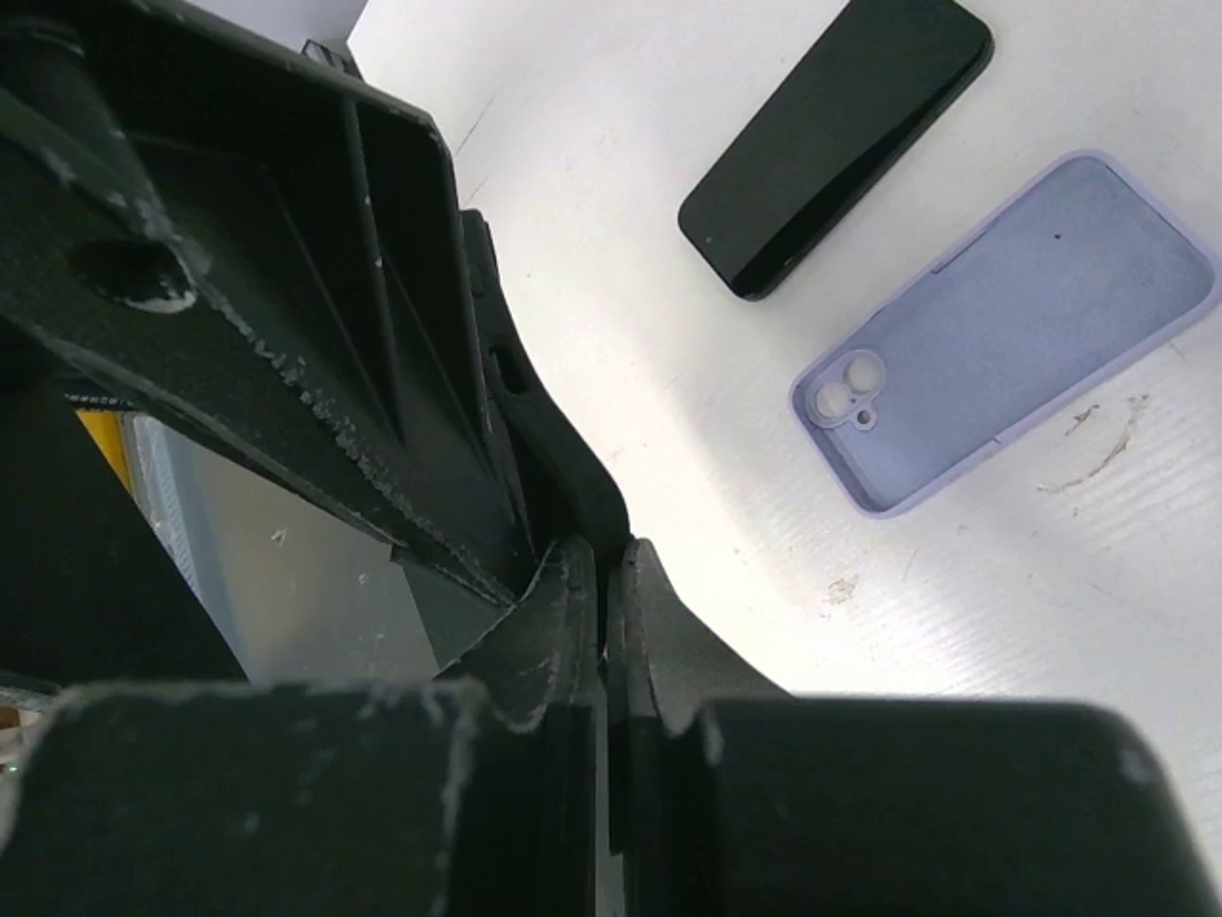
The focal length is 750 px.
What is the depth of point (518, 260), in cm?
47.4
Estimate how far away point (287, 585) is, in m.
0.65
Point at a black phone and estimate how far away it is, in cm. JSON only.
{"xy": [892, 62], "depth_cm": 31.5}
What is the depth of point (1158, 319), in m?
0.26
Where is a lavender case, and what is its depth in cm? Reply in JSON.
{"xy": [1079, 277], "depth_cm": 27.1}
